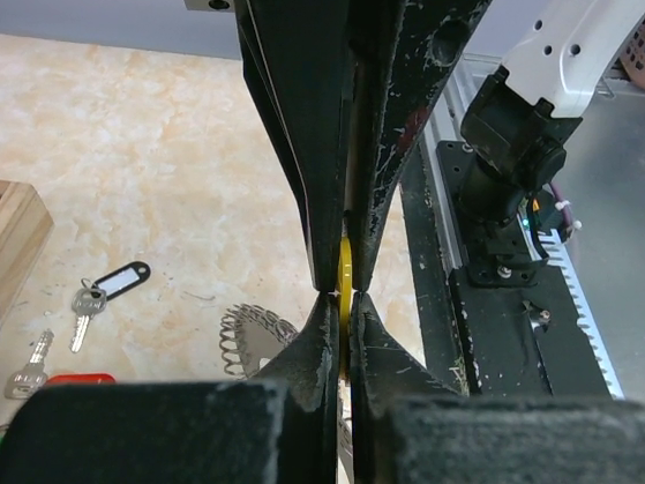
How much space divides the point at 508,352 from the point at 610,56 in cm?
24.4

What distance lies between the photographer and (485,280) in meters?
0.41

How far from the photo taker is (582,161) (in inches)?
21.64

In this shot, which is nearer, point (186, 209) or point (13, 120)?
point (186, 209)

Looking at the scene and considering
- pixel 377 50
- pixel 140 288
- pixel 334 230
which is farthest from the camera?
pixel 140 288

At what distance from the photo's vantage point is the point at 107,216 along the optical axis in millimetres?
422

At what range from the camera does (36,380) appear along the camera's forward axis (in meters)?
0.33

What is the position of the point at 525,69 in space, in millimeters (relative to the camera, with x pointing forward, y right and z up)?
(340, 157, 133)

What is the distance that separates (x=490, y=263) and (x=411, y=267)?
0.254 ft

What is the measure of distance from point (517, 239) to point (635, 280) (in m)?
0.13

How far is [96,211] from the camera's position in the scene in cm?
42.3

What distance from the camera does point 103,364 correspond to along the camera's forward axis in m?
0.34

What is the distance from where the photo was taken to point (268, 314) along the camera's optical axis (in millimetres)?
379

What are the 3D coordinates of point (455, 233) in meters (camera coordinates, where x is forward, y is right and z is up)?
(0.454, 0.136, 0.008)

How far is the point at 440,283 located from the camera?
440 mm

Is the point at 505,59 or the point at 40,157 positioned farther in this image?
the point at 40,157

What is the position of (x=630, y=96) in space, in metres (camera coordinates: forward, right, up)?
(0.655, 0.466, 0.220)

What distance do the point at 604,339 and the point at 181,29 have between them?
635 mm

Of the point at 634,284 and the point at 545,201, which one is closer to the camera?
the point at 634,284

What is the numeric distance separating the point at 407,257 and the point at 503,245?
9.8cm

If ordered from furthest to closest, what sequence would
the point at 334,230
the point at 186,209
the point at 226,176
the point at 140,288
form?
1. the point at 226,176
2. the point at 186,209
3. the point at 140,288
4. the point at 334,230

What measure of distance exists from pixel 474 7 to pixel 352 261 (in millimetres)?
72

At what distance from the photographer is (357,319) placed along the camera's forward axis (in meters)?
0.12
